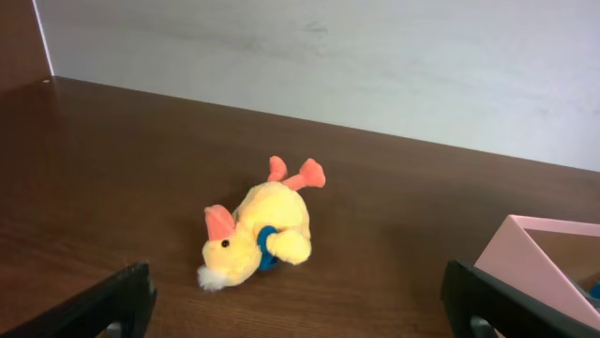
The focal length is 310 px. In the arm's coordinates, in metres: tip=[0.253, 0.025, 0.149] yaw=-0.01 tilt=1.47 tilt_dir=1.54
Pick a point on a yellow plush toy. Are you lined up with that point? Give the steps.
Yellow plush toy: at (257, 236)
Going straight down, the gripper lands: below the picture
Error right in the picture ~ -0.020 m
Error up in the picture ~ 0.133 m
Picture right, in the arm's axes = (cos(yaw), sin(yaw)) = (cos(-0.01), sin(-0.01)) = (1.000, -0.010)
Picture up, in the arm's axes = (-sin(yaw), cos(yaw)) = (0.010, 1.000)
Move = error right * picture right + error up * picture up = -0.020 * (1.000, -0.010) + 0.133 * (0.010, 1.000) = (-0.019, 0.133) m
Goal = tip + move = (0.253, 0.025) + (-0.019, 0.133) = (0.234, 0.158) m
Length of the move = sqrt((-0.019)**2 + 0.133**2) = 0.134 m
Lined up (within 0.02 m)? 0.134 >= 0.02, so no
